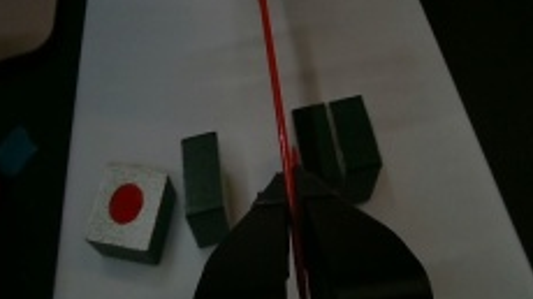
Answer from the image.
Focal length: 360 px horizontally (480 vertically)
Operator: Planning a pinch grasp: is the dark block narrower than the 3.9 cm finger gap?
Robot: yes
